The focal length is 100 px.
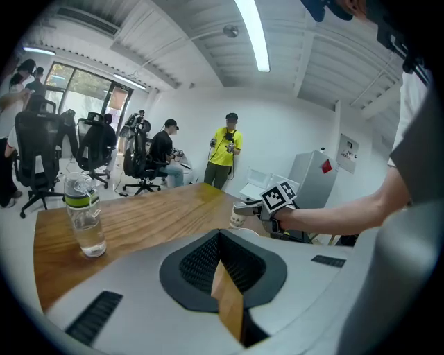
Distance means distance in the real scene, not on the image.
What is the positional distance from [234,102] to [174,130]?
1546mm

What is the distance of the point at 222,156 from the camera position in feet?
5.42

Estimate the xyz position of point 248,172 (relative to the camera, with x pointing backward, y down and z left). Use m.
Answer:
(-1.576, -0.045, -0.423)

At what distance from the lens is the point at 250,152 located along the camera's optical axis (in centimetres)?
207.0

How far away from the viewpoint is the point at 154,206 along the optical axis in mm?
389

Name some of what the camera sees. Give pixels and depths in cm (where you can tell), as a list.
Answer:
- held cup (238, 216): 36.2 cm
- water bottle (83, 216)

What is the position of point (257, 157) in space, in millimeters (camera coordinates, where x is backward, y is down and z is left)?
(-2020, -366, -748)

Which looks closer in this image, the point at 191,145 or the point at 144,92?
the point at 191,145

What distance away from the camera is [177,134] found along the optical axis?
9.212 feet

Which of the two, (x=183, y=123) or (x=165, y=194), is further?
(x=183, y=123)

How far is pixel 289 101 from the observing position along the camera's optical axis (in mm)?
1697

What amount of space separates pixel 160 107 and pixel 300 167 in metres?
4.52

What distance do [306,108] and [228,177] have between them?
223.4 cm

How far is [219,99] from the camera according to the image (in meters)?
2.30

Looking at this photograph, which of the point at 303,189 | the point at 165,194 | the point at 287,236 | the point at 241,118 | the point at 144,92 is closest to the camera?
the point at 165,194

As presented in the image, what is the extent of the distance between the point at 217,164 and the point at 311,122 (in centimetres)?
207.2

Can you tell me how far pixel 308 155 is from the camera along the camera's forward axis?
1.22m

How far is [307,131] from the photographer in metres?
1.61
